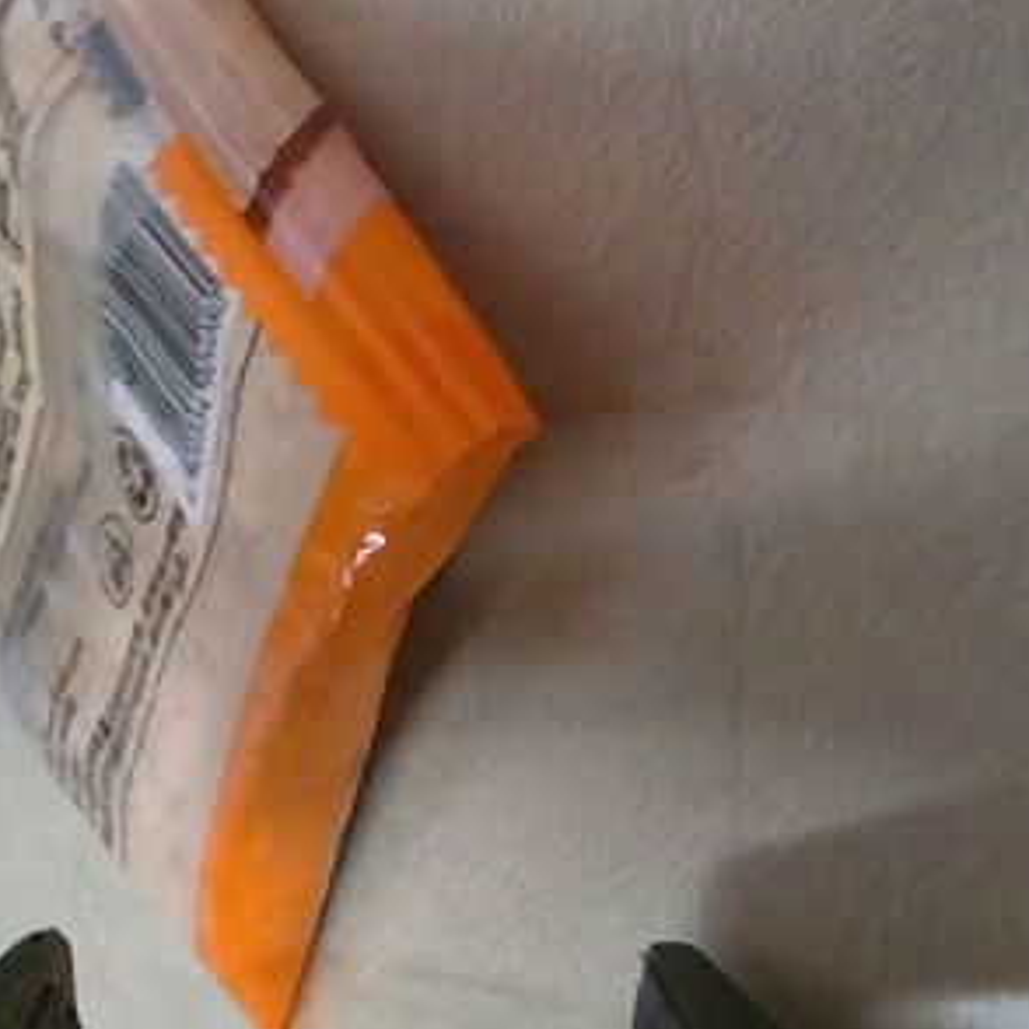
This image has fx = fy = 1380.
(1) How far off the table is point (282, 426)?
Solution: It's 0.6 in up.
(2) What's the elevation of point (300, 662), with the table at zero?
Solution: Its height is 0.6 in.
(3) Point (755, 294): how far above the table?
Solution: It's 0.0 in up.
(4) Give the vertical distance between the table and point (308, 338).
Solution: It's 0.6 in up.
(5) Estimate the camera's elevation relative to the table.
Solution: The camera is at 2.7 in.
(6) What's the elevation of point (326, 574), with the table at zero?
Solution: Its height is 0.6 in.
